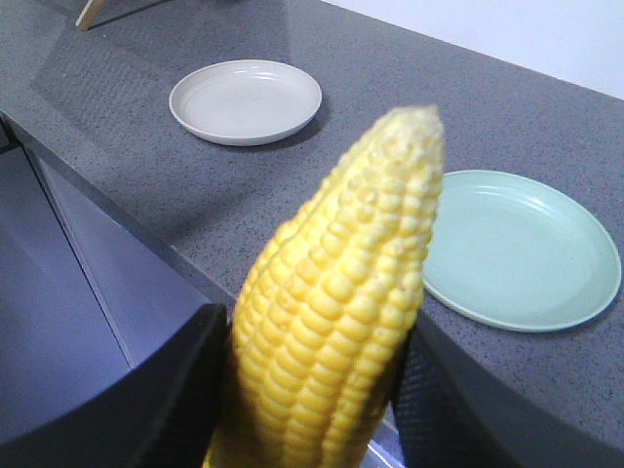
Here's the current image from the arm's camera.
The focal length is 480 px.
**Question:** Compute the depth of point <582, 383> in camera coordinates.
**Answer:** 394 mm

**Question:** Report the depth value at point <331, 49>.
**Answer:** 816 mm

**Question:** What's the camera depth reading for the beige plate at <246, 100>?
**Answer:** 692 mm

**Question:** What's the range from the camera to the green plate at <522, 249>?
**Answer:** 484 mm

